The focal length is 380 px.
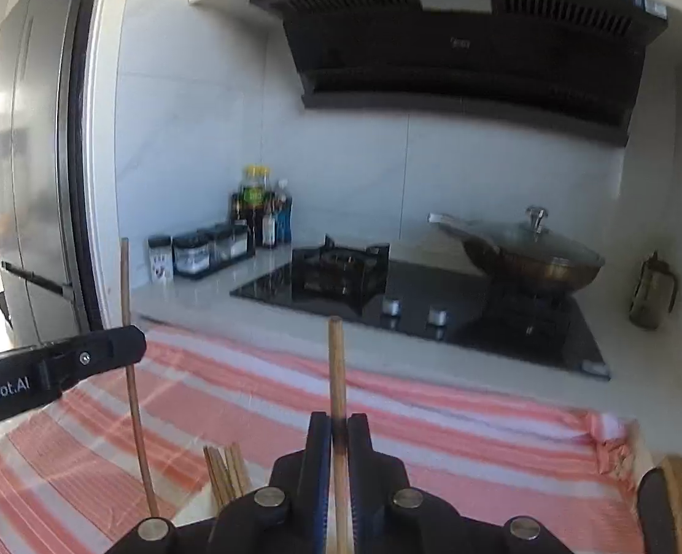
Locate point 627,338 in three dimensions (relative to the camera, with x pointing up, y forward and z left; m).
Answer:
(-0.117, 0.663, -0.648)

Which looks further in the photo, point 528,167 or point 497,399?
point 528,167

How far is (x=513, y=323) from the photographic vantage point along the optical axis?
2.268 feet

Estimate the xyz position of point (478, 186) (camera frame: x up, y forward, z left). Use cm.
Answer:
(25.7, 97.4, -37.6)

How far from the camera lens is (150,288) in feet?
2.629

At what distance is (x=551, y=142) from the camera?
2.813 feet

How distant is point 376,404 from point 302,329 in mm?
194

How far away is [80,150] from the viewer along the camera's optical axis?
0.621 m

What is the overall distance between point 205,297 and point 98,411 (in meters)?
0.342

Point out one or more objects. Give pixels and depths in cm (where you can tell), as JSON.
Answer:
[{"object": "stove", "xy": [423, 303]}, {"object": "striped cloth", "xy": [466, 451], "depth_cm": 43.6}]

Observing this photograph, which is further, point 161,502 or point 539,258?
point 539,258

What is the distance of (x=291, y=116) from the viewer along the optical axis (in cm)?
112.1

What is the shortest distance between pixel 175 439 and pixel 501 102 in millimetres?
965

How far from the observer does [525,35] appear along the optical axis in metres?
0.647

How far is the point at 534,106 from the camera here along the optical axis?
0.777m

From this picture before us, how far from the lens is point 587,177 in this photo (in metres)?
0.838

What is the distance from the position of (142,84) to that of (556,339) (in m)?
1.032
